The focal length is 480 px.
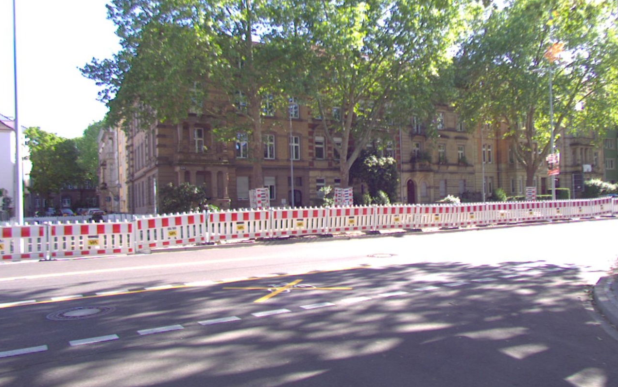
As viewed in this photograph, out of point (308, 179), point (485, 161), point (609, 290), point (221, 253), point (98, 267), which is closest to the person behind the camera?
point (609, 290)

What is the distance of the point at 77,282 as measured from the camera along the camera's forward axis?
31.6 feet

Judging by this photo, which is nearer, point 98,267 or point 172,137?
point 98,267

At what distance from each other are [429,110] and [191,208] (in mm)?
20200

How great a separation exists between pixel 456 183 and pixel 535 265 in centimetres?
4556

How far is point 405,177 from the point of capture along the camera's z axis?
50.2 meters

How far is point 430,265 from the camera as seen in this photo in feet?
35.1

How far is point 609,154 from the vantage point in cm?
7092

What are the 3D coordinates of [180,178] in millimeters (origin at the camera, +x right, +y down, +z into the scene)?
(-9379, -1074, 36445)

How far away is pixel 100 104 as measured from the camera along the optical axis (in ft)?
95.6

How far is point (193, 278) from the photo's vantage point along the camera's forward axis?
9741mm

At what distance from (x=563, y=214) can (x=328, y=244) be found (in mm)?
15104

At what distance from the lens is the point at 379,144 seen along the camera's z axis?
4266 cm

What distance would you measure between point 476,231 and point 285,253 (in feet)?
35.2

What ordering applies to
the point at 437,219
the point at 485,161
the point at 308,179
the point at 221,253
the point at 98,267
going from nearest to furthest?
the point at 98,267 < the point at 221,253 < the point at 437,219 < the point at 308,179 < the point at 485,161

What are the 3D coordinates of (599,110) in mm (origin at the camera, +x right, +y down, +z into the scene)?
(25963, -7221, 41912)

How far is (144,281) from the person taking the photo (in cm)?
969

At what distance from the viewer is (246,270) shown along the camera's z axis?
10.8 m

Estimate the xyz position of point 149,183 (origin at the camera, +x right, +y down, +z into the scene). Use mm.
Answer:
(-12722, -794, 39845)

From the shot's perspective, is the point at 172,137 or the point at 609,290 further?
the point at 172,137

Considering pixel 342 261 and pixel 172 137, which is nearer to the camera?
pixel 342 261

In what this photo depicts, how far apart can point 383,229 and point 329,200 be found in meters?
23.7

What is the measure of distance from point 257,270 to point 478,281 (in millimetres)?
4750
